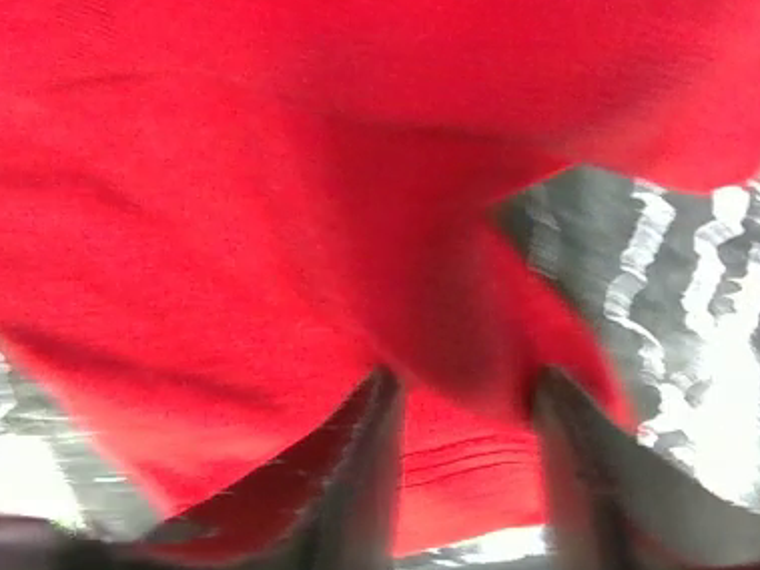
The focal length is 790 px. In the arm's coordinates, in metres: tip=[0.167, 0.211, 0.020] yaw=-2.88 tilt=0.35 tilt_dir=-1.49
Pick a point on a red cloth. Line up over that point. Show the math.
Red cloth: pixel (199, 73)
Spot straight below the gripper: (466, 375)
Error right in the image ≈ -0.041 m
Error up in the image ≈ 0.059 m
Image right, in the arm's axes = (cos(yaw), sin(yaw)) = (cos(-2.88), sin(-2.88)) = (-0.966, -0.259)
Image up, in the arm's axes = (-sin(yaw), cos(yaw)) = (0.259, -0.966)
Move = error right × image right + error up × image up = -0.041 × (-0.966, -0.259) + 0.059 × (0.259, -0.966) = (0.055, -0.046) m
Target = tip + move = (0.167, 0.211) + (0.055, -0.046) = (0.222, 0.165) m
Distance to move = √(0.055² + (-0.046)²) = 0.072 m
Already lined up (within 0.02 m)? 0.072 ≥ 0.02, so no
